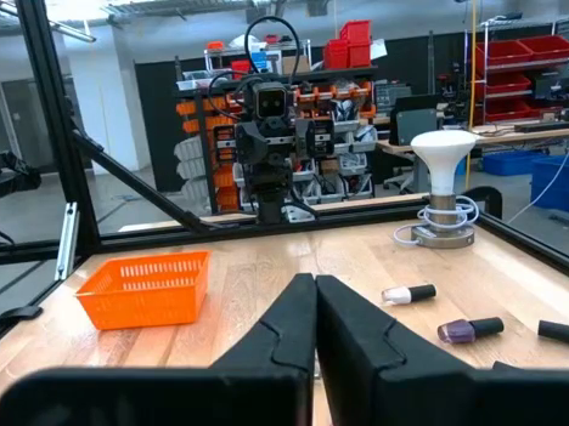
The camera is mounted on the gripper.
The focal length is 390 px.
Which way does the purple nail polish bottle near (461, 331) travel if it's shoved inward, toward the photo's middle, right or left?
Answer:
Left
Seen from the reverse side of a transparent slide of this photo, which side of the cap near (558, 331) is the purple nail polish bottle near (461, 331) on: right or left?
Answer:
Right
